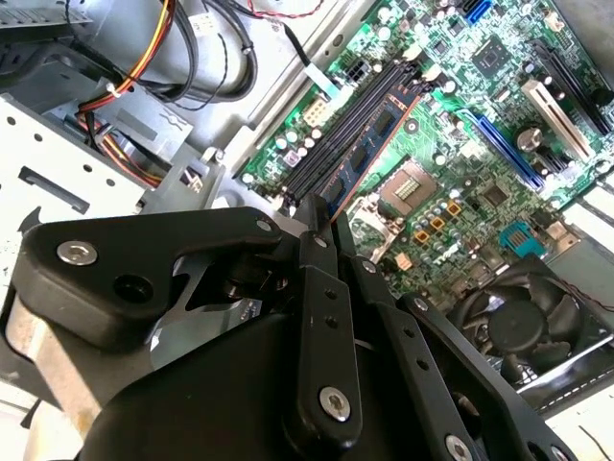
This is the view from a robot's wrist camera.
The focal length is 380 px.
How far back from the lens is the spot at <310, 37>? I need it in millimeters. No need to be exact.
278 mm

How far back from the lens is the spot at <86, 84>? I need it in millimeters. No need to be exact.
249 mm

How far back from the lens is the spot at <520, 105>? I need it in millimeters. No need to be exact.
296 mm

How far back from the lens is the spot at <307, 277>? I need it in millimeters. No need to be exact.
93 mm

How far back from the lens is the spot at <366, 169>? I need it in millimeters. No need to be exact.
140 mm

